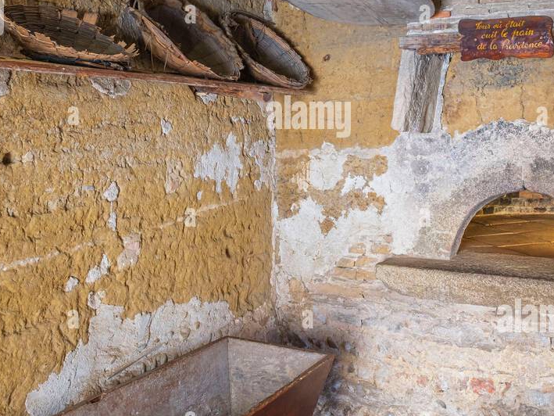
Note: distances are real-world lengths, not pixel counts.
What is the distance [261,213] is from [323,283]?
2.15 feet

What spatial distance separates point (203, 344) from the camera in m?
3.32

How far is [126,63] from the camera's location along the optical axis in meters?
2.42

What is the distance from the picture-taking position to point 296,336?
400cm

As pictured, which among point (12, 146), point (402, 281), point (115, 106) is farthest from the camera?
point (402, 281)

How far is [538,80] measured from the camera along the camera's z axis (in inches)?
121

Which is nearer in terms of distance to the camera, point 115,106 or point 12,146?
point 12,146

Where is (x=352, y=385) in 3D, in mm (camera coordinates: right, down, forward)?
(523, 1194, 3815)

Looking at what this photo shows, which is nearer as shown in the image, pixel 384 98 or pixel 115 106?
pixel 115 106

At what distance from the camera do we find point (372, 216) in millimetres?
3668

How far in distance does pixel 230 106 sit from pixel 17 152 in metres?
1.48

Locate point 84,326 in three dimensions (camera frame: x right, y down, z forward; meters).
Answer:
(-0.89, 0.54, 2.67)

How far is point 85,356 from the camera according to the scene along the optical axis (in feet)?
8.76

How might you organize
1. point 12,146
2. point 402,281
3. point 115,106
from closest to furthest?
point 12,146 → point 115,106 → point 402,281

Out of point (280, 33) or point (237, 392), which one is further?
point (280, 33)

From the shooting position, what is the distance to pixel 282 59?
3686mm

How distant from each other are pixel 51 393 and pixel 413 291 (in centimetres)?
205

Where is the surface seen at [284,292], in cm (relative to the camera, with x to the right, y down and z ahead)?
(6, 60, 403)

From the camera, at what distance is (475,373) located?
3.39 meters

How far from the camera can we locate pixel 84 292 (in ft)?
8.74

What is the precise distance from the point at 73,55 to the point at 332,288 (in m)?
2.38

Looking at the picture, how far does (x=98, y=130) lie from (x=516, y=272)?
2.44 metres

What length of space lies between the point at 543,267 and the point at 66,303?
2642 millimetres
